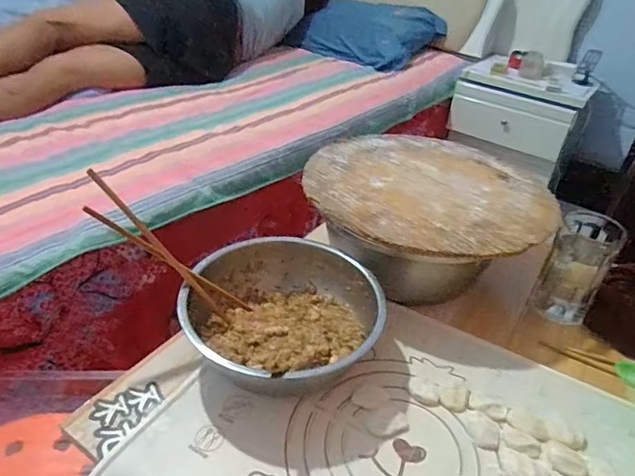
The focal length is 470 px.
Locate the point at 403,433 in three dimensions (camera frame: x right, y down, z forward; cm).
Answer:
(9.0, 20.4, 49.6)

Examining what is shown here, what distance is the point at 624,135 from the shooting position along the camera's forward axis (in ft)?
5.833

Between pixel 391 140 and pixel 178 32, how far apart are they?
100.8 centimetres

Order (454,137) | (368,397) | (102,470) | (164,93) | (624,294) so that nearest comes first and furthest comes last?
1. (102,470)
2. (368,397)
3. (624,294)
4. (164,93)
5. (454,137)

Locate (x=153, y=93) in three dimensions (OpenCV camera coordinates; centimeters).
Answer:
(-49.6, -43.8, 143.4)

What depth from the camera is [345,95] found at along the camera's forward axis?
4.979ft

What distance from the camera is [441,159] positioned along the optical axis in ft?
2.560

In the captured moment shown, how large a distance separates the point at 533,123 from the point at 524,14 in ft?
1.930

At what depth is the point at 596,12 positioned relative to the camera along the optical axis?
1809 mm

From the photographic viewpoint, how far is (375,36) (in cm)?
188.2

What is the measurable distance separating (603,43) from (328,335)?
1839 millimetres

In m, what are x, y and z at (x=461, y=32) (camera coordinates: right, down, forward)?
(0.625, -0.897, 2.067)

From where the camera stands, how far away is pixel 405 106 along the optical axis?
1613 mm

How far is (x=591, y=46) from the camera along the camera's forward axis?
5.993ft

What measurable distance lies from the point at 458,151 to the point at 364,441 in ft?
1.724

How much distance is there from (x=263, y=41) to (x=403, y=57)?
0.531 metres

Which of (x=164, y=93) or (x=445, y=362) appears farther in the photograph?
(x=164, y=93)

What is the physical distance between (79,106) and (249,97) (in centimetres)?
48.3

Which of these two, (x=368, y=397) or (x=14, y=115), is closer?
(x=368, y=397)

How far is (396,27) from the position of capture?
1910 mm

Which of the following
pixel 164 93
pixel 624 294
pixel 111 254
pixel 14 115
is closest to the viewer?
pixel 624 294

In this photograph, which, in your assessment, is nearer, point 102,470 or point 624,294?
point 102,470

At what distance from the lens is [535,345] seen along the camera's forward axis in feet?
2.034
